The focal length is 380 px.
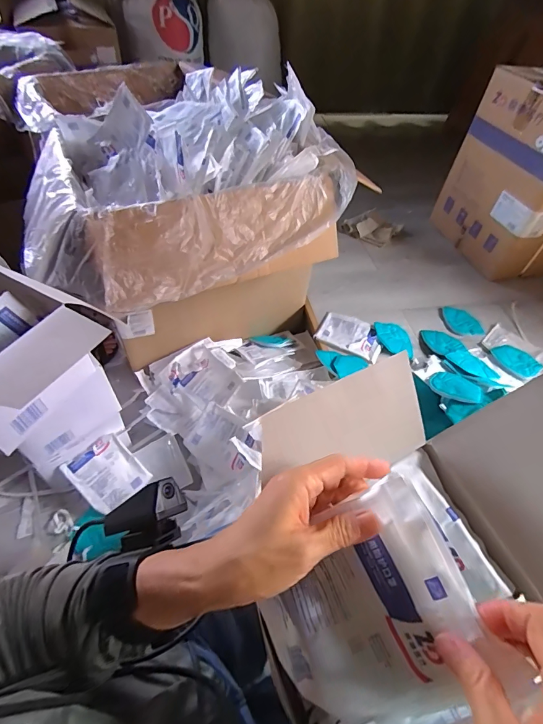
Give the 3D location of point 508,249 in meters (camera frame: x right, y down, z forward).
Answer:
(0.748, -0.363, 1.175)

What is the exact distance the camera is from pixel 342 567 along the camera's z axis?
289 millimetres

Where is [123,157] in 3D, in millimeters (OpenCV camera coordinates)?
(-315, -439, 773)

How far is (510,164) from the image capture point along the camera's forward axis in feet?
3.54

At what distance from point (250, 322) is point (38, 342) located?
25.00 inches

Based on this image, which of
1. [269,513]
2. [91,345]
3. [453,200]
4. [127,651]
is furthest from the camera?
[453,200]

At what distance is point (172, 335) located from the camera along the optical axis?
1.03 metres

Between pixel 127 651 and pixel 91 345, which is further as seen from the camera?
pixel 91 345

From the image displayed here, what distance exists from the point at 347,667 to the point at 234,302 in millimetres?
845

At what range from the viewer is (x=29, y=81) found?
106.2 centimetres

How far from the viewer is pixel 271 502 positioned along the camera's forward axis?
262 millimetres

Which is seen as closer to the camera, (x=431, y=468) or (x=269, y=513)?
(x=269, y=513)

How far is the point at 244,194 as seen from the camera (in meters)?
0.76

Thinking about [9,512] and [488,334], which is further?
[488,334]

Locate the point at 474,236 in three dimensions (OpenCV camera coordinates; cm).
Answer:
(68.6, -42.9, 125.1)

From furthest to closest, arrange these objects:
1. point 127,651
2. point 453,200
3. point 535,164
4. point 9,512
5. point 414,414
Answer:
point 453,200
point 535,164
point 9,512
point 414,414
point 127,651

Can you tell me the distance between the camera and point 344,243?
132.7cm

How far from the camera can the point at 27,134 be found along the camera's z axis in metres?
1.06

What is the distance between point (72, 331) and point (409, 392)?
0.46 meters

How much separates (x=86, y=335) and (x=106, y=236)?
242 mm

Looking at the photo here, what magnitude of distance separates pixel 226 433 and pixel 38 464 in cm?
38.5

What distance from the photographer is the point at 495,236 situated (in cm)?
118.7

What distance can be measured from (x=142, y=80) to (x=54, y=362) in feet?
4.13
